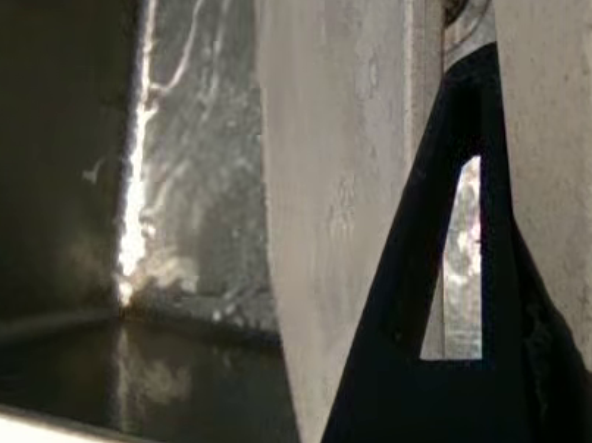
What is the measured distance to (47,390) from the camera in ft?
2.11

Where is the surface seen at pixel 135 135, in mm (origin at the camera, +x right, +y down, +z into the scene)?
(-125, -70, 777)

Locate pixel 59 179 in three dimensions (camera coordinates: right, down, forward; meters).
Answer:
(-0.172, -0.034, 0.738)

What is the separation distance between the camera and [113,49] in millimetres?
759

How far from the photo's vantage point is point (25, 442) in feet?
1.76

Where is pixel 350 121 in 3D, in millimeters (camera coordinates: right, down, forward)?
(12, -22, 204)

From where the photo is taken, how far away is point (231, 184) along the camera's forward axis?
0.73 meters

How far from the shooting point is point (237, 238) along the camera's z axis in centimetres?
72.7

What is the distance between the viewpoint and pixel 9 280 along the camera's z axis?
2.347 feet

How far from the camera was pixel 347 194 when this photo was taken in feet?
0.69

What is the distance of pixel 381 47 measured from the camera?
173 millimetres

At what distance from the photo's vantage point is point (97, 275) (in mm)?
774
